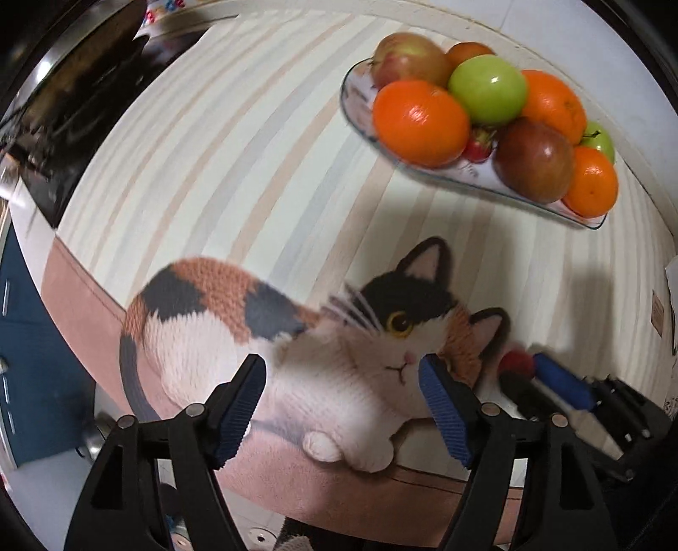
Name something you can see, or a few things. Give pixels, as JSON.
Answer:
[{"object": "plate", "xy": [593, 221]}]

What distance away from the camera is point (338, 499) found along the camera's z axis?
0.14 m

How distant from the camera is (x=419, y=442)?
0.14 m

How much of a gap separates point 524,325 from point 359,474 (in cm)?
15.8

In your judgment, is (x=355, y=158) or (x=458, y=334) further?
(x=355, y=158)

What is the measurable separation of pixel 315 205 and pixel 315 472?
0.18 meters

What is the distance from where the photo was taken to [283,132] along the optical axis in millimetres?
182

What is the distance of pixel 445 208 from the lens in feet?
0.55

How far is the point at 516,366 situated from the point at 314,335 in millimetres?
134

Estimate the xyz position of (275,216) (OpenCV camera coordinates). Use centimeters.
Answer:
(-4.5, -4.9, 17.0)

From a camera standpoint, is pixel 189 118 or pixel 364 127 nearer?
pixel 364 127

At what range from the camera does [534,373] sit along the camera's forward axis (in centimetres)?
13.3

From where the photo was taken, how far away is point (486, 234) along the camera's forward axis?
166 millimetres

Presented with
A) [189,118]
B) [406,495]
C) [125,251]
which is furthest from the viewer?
[189,118]

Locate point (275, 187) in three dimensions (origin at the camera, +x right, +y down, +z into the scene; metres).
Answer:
(-0.047, -0.073, 0.174)

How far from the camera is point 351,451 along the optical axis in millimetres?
145

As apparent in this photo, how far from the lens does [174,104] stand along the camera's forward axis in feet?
0.65

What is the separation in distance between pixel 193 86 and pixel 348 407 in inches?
14.34
